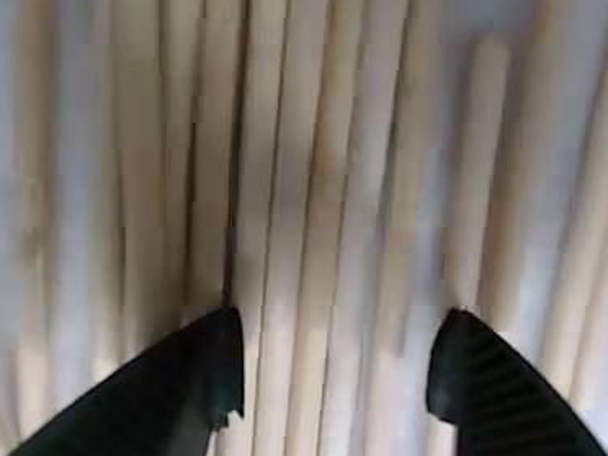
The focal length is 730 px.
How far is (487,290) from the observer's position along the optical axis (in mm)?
135

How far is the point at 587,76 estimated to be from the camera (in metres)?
0.122

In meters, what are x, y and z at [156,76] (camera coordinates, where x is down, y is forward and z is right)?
(-0.024, 0.115, -0.023)

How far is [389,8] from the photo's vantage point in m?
0.115

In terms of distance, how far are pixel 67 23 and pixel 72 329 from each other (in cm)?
5.4

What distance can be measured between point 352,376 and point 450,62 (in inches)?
2.35

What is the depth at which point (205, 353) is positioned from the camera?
11.8 centimetres

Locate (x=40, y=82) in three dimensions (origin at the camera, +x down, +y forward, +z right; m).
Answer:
(-0.023, 0.115, -0.042)

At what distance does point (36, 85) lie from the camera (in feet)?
0.377

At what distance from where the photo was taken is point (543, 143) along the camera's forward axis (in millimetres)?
125

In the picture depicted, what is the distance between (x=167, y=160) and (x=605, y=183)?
75 mm

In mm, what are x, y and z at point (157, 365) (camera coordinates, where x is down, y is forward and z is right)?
(21, 113, -23)

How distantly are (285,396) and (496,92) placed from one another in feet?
0.219

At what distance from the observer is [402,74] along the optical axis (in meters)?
0.119

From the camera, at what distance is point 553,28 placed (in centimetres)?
11.8

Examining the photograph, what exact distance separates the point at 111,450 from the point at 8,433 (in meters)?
0.056

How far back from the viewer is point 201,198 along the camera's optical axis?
12.4 centimetres
